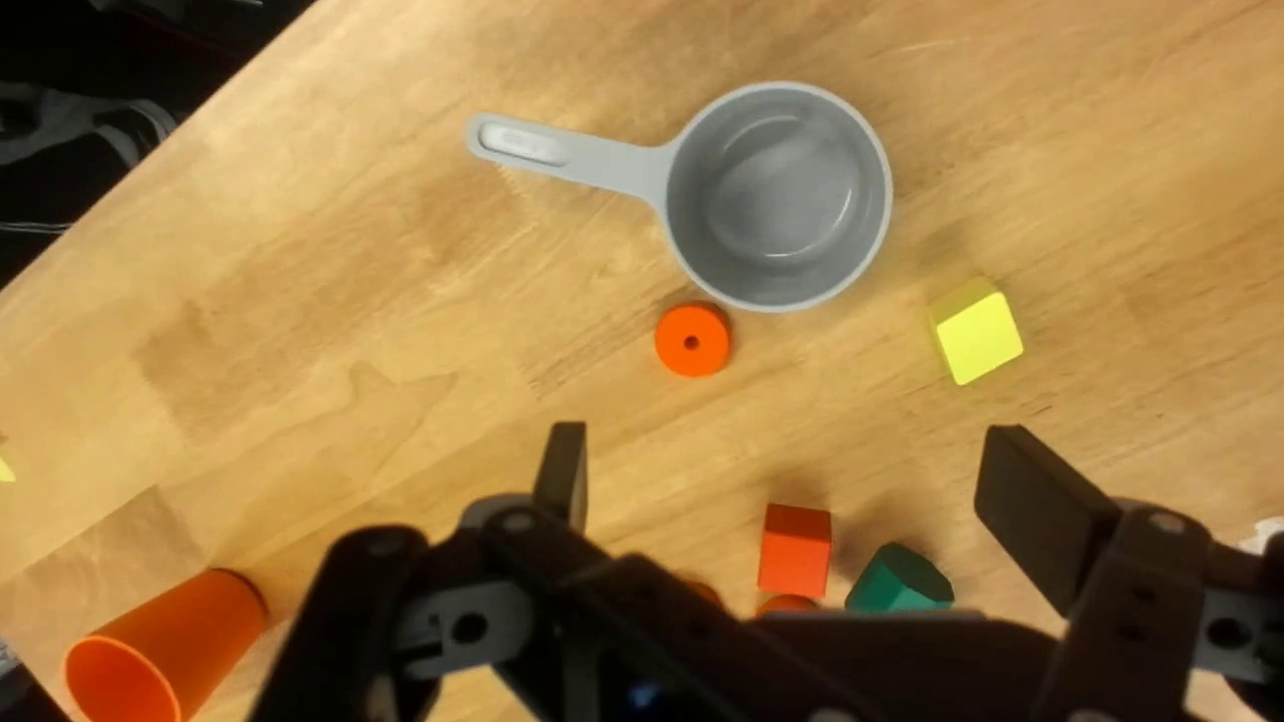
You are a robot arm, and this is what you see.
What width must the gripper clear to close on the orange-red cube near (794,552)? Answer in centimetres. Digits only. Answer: 3.3
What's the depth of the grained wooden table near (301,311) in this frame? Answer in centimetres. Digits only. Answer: 40.8
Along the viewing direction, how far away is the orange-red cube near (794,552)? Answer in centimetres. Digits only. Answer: 35.2
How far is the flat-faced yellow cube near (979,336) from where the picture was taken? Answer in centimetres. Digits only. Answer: 29.9
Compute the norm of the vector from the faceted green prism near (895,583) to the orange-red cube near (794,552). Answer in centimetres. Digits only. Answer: 4.7
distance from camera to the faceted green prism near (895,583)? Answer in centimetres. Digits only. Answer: 33.9
